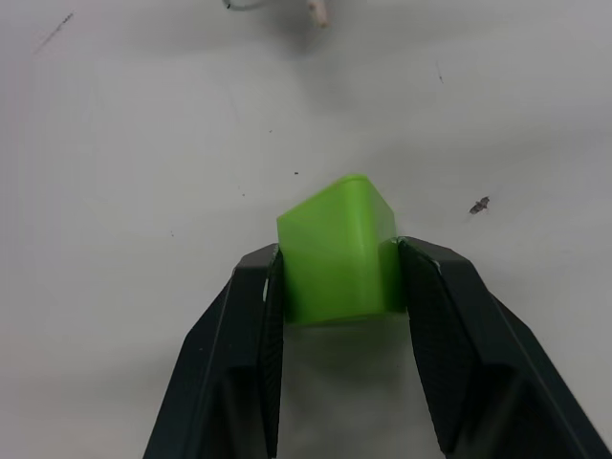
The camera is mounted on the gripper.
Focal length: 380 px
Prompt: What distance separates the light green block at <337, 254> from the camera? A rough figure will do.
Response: 8 centimetres.

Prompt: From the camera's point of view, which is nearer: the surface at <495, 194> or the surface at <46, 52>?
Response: The surface at <495, 194>.

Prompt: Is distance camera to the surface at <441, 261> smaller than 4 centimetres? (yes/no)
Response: No.

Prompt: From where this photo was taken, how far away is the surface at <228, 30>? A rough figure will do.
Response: 13 centimetres.

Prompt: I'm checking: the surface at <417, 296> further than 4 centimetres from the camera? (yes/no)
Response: Yes.

